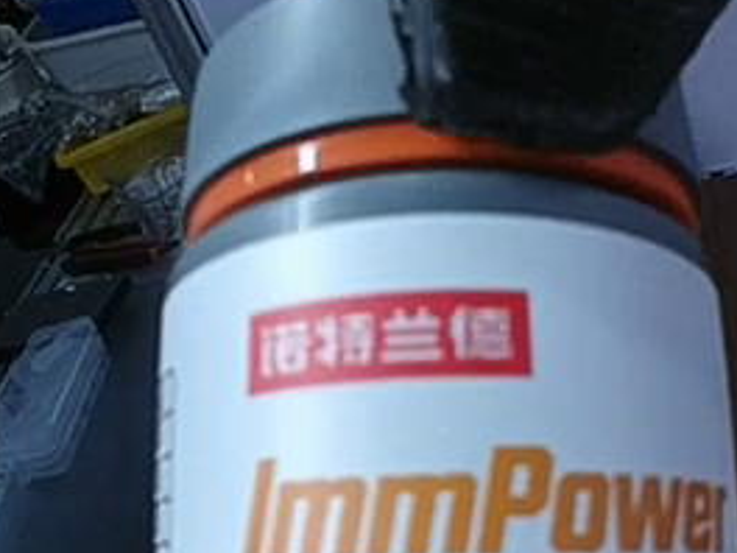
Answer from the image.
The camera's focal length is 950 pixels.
[request] Estimate the distance that separates the spot at 732,314 and the spot at 261,328. I need it in m. Number only.
[reply] 0.523
[request] Estimate the distance that separates the spot at 274,115 and the spot at 727,124. I need it in m. Number only.
[reply] 0.676
[request] Estimate the distance that separates the spot at 71,244 and the spot at 517,509. I need it in m. Number only.
[reply] 0.946
